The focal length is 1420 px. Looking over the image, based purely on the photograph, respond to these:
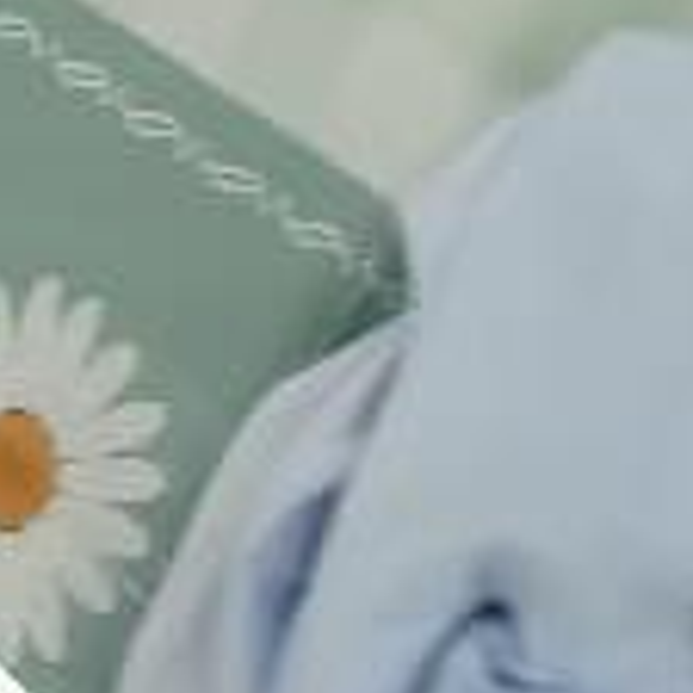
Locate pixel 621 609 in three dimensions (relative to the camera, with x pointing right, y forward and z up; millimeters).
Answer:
(65, 329, -62)

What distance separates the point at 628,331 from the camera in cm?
34.0

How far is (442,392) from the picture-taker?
0.34m

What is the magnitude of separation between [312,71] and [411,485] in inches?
5.83

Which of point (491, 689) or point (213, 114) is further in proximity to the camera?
point (213, 114)

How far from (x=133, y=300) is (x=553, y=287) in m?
0.16

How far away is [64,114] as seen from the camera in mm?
475

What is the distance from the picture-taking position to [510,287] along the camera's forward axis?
1.138ft

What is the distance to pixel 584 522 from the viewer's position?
0.33 m

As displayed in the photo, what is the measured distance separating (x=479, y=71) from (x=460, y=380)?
0.10 metres

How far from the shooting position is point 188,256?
44.3 centimetres

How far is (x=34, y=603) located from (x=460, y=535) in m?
0.19

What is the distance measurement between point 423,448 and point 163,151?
16.1 cm

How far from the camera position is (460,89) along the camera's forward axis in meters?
0.40

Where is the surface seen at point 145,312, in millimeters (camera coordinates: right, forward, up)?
(-63, 449, 11)

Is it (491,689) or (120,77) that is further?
(120,77)

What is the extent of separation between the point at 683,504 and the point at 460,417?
0.06m

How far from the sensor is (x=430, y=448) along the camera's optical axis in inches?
13.31

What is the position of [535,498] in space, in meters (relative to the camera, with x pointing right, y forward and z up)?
(0.044, 0.332, -0.036)

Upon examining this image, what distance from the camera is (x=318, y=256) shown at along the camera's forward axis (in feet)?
1.37

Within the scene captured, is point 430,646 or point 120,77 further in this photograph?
point 120,77
